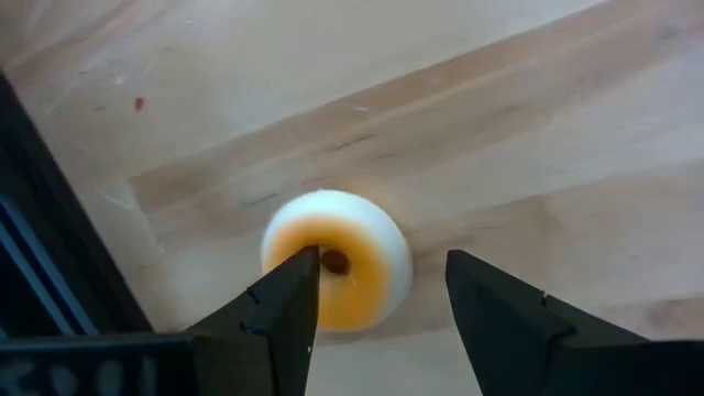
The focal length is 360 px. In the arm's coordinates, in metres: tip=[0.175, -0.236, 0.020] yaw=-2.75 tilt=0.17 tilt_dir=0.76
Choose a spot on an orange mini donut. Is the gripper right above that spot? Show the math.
Orange mini donut: at (328, 219)
Spot straight below the gripper: (390, 245)
Offset right in the image ≈ -0.021 m
Offset up in the image ≈ 0.009 m
Image right, in the arm's axes = (cos(yaw), sin(yaw)) = (cos(-2.75), sin(-2.75)) = (-0.924, -0.382)
Image up, in the arm's axes = (-sin(yaw), cos(yaw)) = (0.382, -0.924)
Move = offset right * image right + offset up * image up = -0.021 * (-0.924, -0.382) + 0.009 * (0.382, -0.924) = (0.023, 0.000) m
Goal = tip + move = (0.175, -0.236) + (0.023, 0.000) = (0.198, -0.236) m
Length of the move = sqrt(0.023^2 + 0.000^2) = 0.023 m
Lined up (within 0.02 m)? 0.023 >= 0.02, so no
